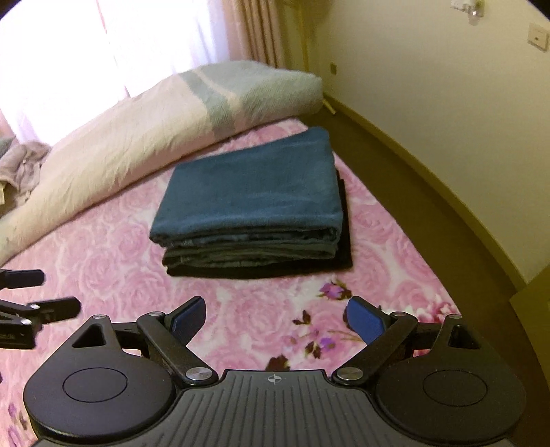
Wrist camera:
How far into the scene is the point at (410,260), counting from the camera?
Around 0.46 metres.
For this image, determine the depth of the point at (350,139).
Roughly 1.54 metres from the viewpoint.
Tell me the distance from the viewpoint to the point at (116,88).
Approximately 1.28 metres.
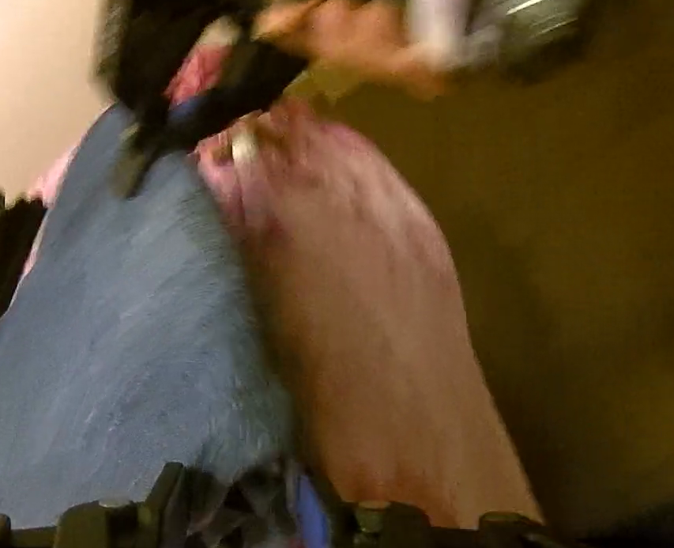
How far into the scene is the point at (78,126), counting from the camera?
Around 1.46 metres.
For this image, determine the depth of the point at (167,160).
Roughly 0.27 metres from the viewpoint.
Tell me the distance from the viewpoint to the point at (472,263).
Approximately 1.00 metres.
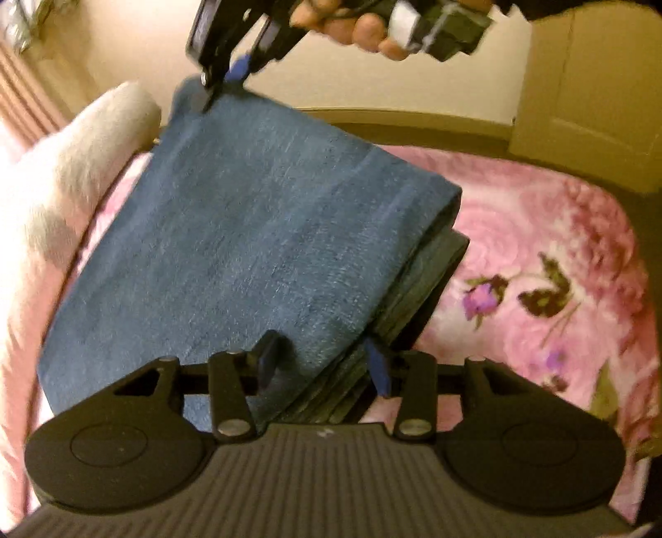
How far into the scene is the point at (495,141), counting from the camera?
Around 1.10 metres.
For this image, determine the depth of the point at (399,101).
Roughly 1.09 metres from the viewpoint.
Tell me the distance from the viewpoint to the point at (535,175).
Approximately 0.31 metres.
